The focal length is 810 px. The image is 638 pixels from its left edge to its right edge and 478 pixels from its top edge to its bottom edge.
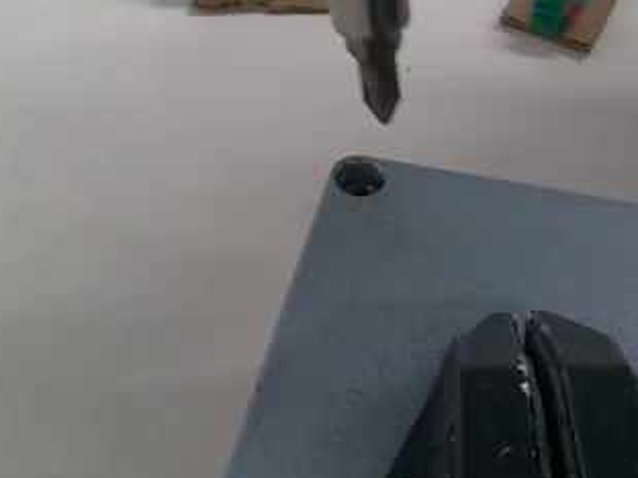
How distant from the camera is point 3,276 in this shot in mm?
177

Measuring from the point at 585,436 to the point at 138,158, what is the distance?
14.6cm

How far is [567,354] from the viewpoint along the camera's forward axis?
0.292 feet

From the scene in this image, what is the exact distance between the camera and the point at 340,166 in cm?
12.0

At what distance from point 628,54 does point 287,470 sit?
0.169 metres

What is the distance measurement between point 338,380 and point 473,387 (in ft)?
0.073

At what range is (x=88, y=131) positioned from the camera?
0.204 metres

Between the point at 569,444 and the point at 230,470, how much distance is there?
0.041 meters

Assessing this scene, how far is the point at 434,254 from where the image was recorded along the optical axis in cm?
11.0

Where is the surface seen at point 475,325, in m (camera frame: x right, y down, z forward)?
(0.020, 0.011, 0.099)

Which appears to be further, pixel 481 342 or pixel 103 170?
pixel 103 170

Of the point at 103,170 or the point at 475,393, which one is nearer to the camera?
the point at 475,393

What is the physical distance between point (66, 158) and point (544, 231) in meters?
0.127

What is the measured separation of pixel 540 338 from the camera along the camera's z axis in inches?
3.74

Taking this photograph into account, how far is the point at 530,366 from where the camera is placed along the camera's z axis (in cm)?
8.9

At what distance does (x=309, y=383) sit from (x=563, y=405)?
0.109 ft

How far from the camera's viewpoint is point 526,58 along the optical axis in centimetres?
21.5

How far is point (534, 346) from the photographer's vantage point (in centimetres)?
9.5

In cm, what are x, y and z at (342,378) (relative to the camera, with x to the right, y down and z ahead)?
(0.3, 1.7, 10.0)

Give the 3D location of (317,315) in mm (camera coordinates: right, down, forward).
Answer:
(0, 10, 107)
